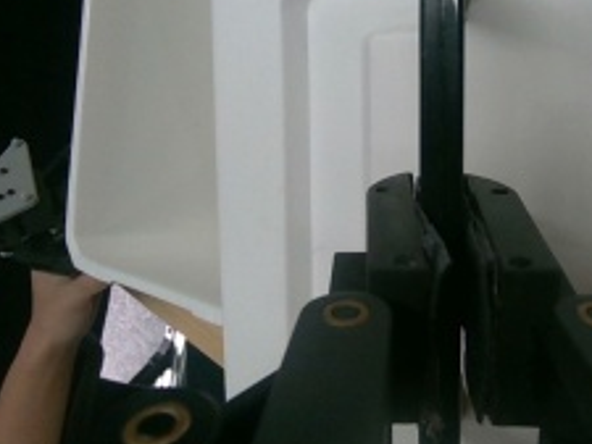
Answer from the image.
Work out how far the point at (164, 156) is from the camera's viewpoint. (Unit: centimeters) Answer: approx. 38.1 cm
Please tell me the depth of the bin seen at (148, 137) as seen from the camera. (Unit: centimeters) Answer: approx. 37.3 cm
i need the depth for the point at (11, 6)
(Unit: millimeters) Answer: approx. 1178 mm
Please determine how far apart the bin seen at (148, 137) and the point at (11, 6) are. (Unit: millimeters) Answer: approx. 993 mm
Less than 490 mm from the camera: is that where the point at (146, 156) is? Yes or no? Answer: yes
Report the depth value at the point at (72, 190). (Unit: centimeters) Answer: approx. 34.7 cm
